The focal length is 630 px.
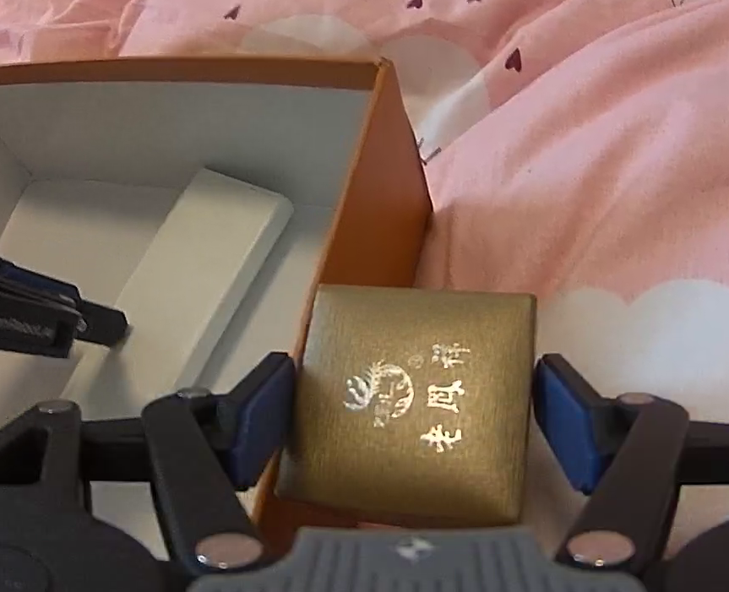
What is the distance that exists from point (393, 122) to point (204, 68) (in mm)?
92

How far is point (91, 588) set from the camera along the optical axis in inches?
2.04

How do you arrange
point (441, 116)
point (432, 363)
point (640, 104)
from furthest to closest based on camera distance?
point (441, 116), point (640, 104), point (432, 363)

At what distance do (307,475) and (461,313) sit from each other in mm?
50

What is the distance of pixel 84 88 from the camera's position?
0.301 m

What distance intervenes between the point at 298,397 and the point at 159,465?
0.064 m

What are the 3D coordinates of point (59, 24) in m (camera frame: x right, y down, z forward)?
(-0.243, -0.201, 0.419)

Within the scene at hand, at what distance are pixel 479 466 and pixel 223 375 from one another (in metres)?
0.210

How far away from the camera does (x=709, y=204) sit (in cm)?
23.1

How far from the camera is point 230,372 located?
31.6 cm

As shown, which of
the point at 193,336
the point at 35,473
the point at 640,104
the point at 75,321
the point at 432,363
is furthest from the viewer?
the point at 193,336

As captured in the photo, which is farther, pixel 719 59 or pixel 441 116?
pixel 441 116

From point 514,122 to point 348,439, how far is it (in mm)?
234

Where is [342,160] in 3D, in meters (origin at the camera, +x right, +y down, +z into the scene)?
(-0.011, -0.066, 0.305)

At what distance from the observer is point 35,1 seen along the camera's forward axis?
1.491ft

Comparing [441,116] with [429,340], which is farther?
[441,116]

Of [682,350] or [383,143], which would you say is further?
[383,143]

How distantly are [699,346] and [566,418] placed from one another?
10.0cm

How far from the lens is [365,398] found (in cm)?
13.9

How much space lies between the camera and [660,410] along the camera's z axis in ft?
0.306

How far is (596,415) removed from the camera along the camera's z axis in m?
0.101

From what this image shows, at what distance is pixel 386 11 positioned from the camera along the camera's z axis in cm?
36.1

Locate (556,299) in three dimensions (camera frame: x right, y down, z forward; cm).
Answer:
(7.2, 0.2, 23.3)
